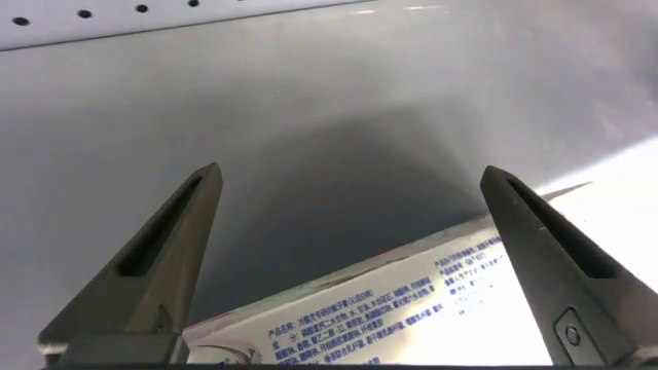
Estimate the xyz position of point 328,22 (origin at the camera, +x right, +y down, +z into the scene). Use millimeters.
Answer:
(2, -98, 191)

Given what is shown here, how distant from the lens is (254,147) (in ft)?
0.52

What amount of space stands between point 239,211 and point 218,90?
0.203 feet

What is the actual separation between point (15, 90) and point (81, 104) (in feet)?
0.09

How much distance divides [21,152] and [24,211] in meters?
0.03

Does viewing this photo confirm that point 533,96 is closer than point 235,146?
No

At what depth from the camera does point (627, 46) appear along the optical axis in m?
0.24

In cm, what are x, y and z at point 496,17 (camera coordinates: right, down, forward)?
(11.3, -11.7, 22.1)

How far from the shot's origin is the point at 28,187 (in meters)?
0.14

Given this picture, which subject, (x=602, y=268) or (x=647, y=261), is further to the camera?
(x=647, y=261)

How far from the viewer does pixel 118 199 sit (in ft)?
0.46

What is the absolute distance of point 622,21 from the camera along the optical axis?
251mm

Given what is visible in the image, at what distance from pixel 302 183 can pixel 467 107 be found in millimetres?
107

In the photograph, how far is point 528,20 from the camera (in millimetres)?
227

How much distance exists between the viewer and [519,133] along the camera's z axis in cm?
19.2

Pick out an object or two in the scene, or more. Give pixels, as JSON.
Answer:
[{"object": "box", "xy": [391, 298]}]

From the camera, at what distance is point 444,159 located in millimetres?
176
